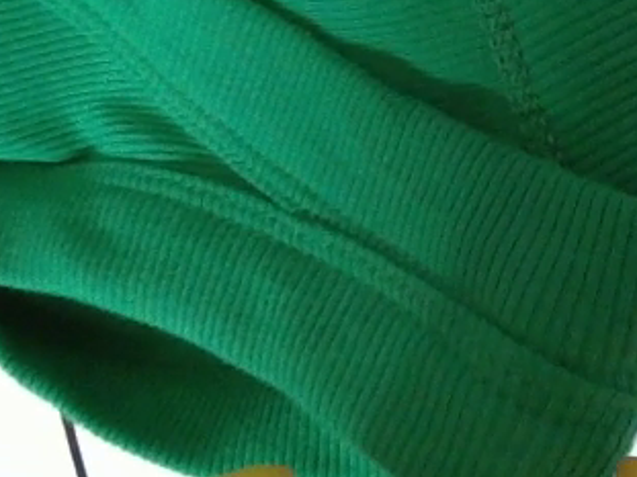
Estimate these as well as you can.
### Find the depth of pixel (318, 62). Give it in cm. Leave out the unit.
11.0

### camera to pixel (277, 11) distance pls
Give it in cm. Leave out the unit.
11.5

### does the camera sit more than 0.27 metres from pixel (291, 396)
No

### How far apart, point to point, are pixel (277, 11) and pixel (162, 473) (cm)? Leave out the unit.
9.9

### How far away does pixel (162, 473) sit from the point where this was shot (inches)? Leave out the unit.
6.7

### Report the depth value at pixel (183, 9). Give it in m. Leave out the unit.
0.121

